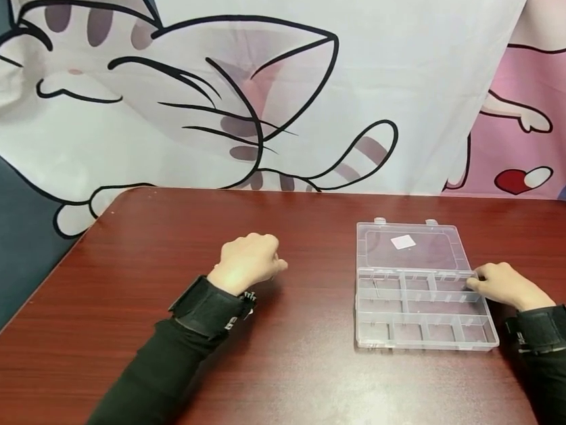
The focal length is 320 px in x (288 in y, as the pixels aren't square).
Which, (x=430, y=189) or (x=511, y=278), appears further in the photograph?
(x=430, y=189)

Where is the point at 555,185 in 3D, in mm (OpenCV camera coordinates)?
(575, -64, 587)

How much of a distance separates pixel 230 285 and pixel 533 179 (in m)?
0.636

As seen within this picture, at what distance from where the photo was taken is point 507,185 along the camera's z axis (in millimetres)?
611

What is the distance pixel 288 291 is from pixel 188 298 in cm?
19.5

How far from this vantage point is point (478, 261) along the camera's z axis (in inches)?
21.03

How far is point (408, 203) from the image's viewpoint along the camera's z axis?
2.245ft

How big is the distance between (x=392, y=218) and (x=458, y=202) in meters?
0.172

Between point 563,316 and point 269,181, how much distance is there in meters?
0.569

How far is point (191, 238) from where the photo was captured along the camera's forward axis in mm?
654

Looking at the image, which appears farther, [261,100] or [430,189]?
[430,189]

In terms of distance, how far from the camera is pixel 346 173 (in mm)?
660

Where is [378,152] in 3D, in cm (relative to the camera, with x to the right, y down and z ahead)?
(18.4, -13.0, 60.8)

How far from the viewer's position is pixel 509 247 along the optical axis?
556 mm

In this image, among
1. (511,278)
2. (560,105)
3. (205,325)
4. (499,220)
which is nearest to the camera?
(205,325)

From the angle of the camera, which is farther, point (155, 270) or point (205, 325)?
point (155, 270)

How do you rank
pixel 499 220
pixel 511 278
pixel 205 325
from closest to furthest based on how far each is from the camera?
pixel 205 325, pixel 511 278, pixel 499 220

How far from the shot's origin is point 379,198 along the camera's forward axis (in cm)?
69.7

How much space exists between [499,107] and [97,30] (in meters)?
0.647

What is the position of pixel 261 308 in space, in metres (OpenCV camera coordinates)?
(-0.031, 0.163, 0.511)

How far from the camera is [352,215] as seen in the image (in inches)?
26.31

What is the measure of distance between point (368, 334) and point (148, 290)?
0.349 meters

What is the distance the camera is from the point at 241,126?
2.029 feet
